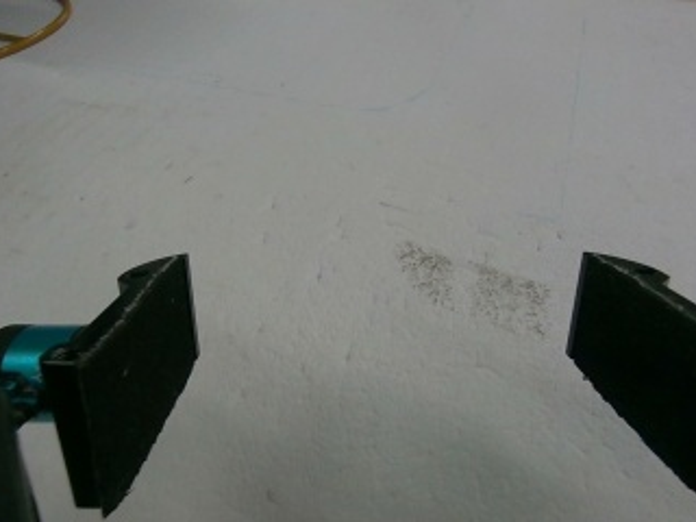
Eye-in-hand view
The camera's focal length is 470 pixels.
Q1. What's the as-the-crow-flies distance from the surface at (620, 359) to the surface at (425, 423)? Measure in m.
A1. 0.055 m.

Q2. What's the as-the-crow-flies distance from the surface at (520, 53) to the surface at (105, 79)? Measure in m.
A2. 0.242 m.

Q3. What's the as-the-crow-flies distance from the surface at (170, 307) to the surface at (281, 373)? Measure in m.
A3. 0.055 m.

Q4. Given 0.056 m, is the surface at (620, 359) nearer the camera than that?
A4. No.

